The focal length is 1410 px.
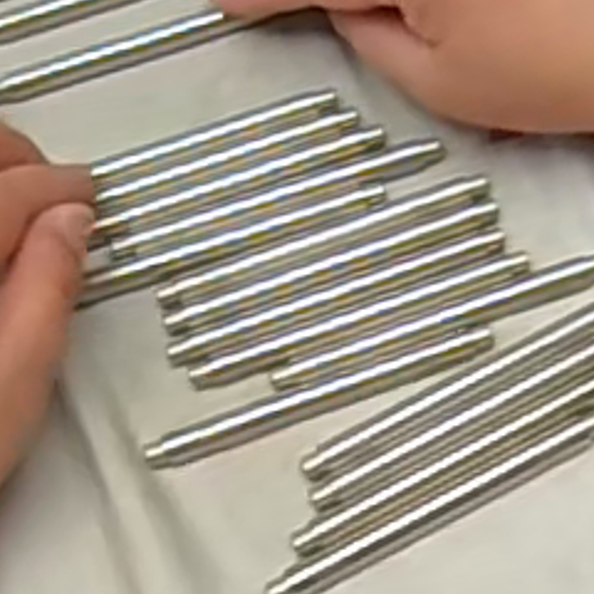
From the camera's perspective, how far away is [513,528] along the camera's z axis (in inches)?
13.84

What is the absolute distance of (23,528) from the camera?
1.189ft

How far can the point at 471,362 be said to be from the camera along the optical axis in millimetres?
368

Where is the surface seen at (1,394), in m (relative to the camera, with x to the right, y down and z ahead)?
(-0.067, 0.022, 0.327)

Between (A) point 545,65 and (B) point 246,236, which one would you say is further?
(B) point 246,236

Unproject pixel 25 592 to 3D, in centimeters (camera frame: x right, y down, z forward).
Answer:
(-6.6, 7.2, 35.6)

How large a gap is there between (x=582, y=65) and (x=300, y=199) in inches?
3.47

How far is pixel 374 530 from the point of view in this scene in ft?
1.160

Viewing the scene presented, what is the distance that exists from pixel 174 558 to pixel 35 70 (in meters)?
0.151

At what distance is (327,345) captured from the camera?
0.374 metres

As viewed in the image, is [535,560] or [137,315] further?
[137,315]

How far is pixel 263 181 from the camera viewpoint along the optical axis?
393 millimetres

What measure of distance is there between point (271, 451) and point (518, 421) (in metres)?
0.063

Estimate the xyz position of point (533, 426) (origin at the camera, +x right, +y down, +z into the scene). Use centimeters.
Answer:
(6.0, 3.3, 35.8)

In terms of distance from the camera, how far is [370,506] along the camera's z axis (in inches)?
13.97

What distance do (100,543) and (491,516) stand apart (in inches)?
3.84

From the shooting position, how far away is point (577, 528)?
349mm

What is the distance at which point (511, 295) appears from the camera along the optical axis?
374 millimetres

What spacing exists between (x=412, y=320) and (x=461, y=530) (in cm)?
5.7

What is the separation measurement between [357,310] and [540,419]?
56mm

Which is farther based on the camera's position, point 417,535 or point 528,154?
point 528,154
